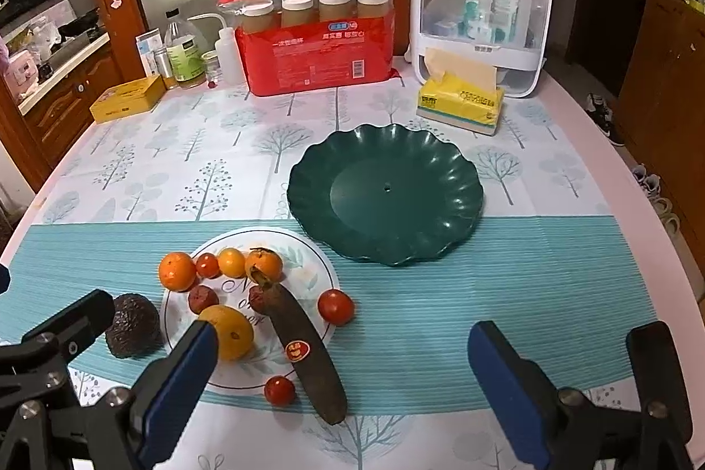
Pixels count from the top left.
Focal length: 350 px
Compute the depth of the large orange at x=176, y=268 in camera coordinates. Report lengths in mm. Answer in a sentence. The camera sees the large orange at x=176, y=268 at a depth of 344mm.
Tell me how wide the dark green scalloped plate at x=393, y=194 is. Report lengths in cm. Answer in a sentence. The estimated width of the dark green scalloped plate at x=393, y=194 is 23.9cm.
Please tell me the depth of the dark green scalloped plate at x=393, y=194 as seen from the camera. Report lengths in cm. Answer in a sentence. The depth of the dark green scalloped plate at x=393, y=194 is 42.9cm.
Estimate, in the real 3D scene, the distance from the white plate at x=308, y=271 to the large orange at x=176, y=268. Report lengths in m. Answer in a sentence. Measured in 3D, the distance from the white plate at x=308, y=271 to the large orange at x=176, y=268 is 0.147m.
